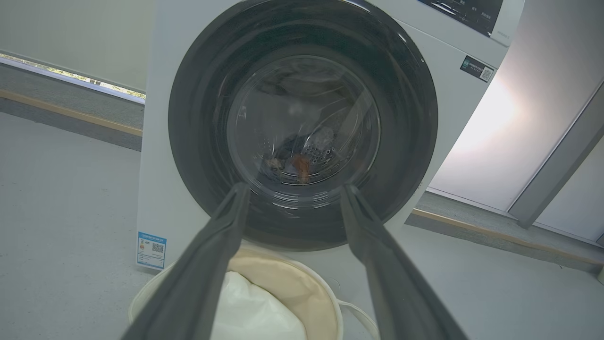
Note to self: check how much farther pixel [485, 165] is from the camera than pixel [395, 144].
approx. 115.1 cm
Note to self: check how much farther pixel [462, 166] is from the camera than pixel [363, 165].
approx. 109.5 cm
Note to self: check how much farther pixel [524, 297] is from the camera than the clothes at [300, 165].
approx. 50.0 cm
